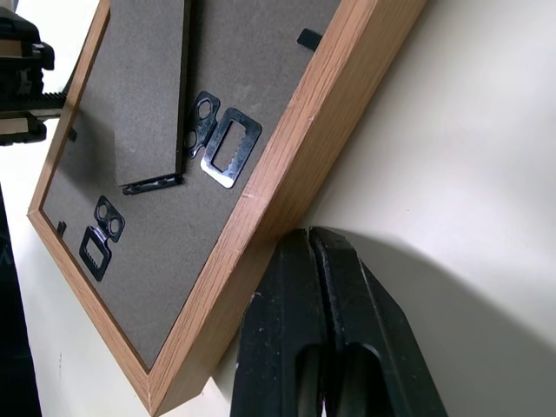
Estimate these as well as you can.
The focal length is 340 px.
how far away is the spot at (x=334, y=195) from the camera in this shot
Approx. 4.1 inches.

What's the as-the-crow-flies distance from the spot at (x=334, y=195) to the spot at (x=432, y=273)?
Approx. 1.4 inches.

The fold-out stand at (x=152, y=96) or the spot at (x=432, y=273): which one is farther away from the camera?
The fold-out stand at (x=152, y=96).

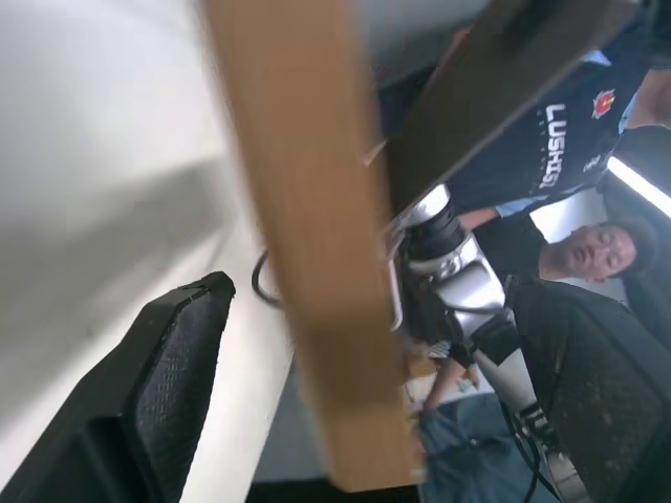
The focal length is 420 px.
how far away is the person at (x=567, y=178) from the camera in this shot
Approx. 36.2 inches.

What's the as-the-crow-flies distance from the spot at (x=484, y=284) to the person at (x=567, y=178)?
Approx. 28.3 inches.

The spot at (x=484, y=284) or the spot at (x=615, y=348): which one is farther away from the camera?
The spot at (x=484, y=284).

